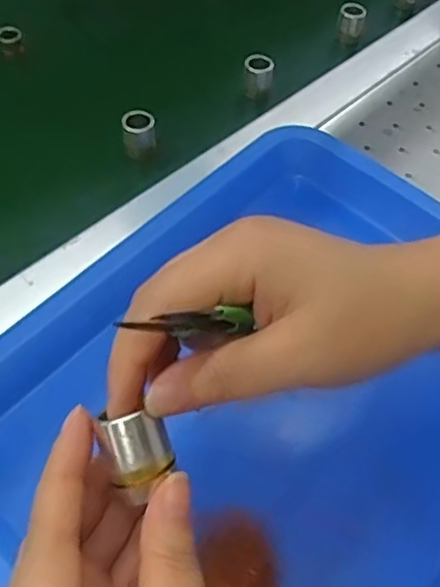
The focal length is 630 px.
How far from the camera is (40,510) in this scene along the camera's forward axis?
203 millimetres

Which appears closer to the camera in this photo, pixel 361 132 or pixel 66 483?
pixel 66 483

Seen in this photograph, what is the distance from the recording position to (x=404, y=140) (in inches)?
18.82

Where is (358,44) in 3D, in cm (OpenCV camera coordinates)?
(12.6, -22.8, 54.7)

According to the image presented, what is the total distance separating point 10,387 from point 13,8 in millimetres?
393

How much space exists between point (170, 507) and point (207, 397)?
3.5 cm

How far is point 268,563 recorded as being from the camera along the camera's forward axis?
305 mm

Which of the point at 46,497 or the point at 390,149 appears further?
the point at 390,149

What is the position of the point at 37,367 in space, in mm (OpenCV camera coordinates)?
(-95, 38, 340)

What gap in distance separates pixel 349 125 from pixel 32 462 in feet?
1.078

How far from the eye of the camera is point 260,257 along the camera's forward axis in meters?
0.208

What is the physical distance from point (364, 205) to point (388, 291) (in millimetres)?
217

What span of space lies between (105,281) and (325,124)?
0.766ft

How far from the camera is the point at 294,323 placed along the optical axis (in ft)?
0.691

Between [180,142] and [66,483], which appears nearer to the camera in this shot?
[66,483]

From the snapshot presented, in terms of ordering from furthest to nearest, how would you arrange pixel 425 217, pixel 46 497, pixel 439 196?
pixel 439 196 → pixel 425 217 → pixel 46 497

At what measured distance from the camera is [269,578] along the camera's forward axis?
0.989ft

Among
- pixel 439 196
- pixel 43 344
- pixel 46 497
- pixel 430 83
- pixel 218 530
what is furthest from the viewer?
pixel 430 83

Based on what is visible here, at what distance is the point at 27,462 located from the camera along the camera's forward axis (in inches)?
13.03

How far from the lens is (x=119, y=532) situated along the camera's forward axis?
0.234 meters

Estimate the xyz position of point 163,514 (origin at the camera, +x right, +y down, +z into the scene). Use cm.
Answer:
(-1.8, 6.9, 20.9)

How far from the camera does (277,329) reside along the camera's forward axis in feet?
0.695

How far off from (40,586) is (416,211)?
1.011 ft
